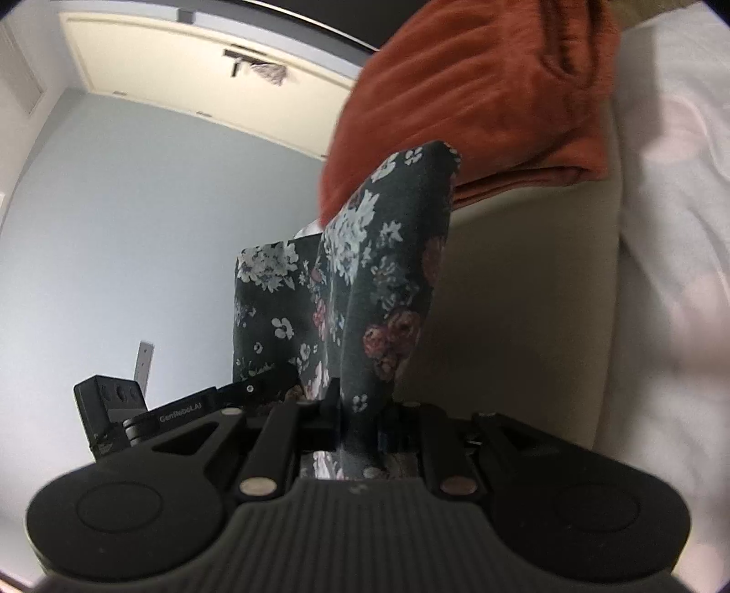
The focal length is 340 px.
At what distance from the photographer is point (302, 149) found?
2091 millimetres

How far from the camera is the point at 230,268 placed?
1.95 meters

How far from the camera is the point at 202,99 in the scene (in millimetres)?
1583

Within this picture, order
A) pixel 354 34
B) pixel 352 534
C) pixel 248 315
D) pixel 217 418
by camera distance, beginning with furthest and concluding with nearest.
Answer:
pixel 354 34 > pixel 248 315 > pixel 217 418 > pixel 352 534

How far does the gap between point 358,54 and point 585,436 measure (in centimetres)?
163.6

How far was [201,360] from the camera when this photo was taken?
186.8 centimetres

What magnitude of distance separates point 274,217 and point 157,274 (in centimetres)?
82.2

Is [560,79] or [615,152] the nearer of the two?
[560,79]

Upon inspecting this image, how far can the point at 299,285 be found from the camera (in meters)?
0.23

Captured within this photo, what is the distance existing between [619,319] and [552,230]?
2.58 inches

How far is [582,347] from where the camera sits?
0.15 metres

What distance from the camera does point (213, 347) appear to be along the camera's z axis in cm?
189.8

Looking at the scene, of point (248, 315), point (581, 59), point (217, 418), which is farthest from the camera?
point (248, 315)

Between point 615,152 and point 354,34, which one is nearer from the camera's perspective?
point 615,152

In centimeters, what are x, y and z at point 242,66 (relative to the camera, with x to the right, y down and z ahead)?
(-59.3, -118.3, 129.0)

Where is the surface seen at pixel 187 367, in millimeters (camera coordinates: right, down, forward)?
(-1053, 367, 1830)

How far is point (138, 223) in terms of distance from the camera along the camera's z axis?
1.68m

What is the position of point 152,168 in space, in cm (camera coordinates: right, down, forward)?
(-131.0, -86.5, 169.9)

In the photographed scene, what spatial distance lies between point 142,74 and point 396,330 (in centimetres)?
223.4

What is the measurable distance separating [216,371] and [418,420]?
205.2 centimetres

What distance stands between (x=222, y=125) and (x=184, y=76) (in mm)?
515

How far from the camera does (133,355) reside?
168.5 cm
